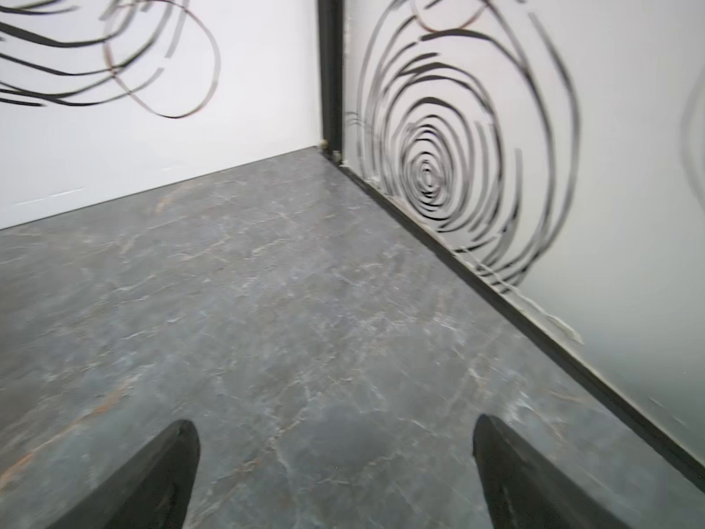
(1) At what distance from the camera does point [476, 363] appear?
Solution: approximately 21.9 cm
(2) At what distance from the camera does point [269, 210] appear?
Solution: approximately 34.3 cm
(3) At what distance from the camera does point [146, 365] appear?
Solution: approximately 20.7 cm
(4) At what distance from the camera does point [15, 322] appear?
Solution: approximately 22.8 cm
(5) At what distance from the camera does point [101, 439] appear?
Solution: approximately 17.4 cm
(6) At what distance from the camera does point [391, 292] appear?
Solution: approximately 26.2 cm
